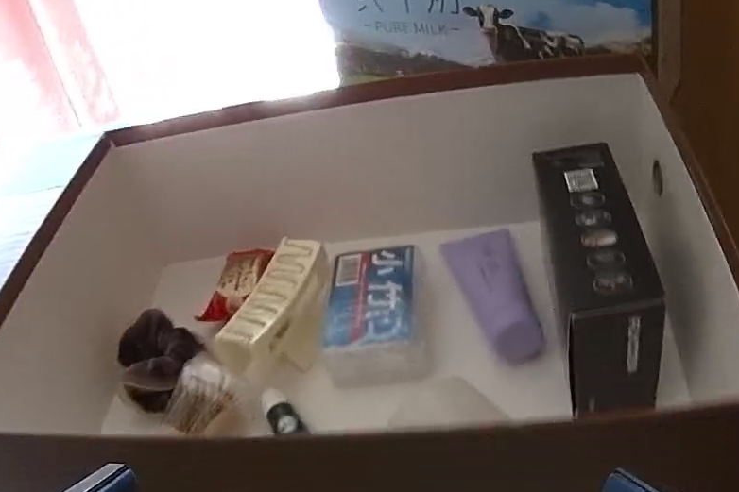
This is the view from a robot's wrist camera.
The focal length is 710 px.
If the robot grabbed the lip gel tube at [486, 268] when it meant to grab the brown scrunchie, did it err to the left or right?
Right.

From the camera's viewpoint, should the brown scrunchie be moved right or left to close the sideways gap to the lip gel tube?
Right.

